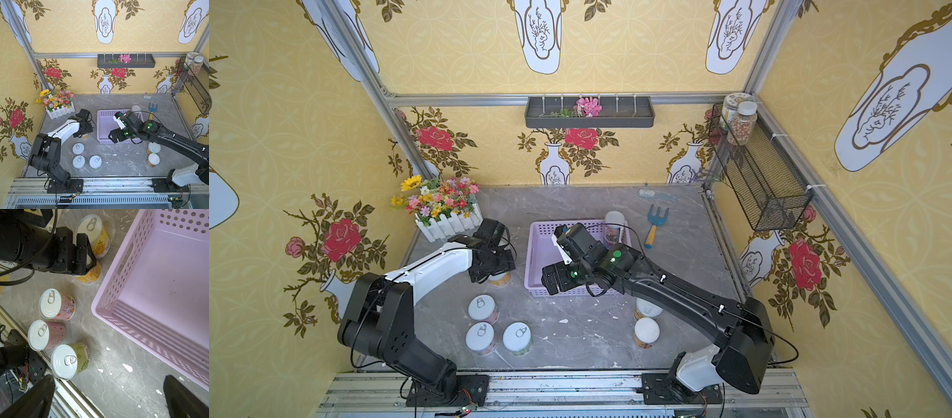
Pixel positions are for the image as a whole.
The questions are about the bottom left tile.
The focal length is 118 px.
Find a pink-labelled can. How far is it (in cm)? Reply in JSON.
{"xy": [62, 306], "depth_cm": 29.7}
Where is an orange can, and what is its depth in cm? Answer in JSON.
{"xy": [92, 276], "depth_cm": 31.0}
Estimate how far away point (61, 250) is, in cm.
20.2
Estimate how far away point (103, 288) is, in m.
0.233
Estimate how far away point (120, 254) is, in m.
0.231
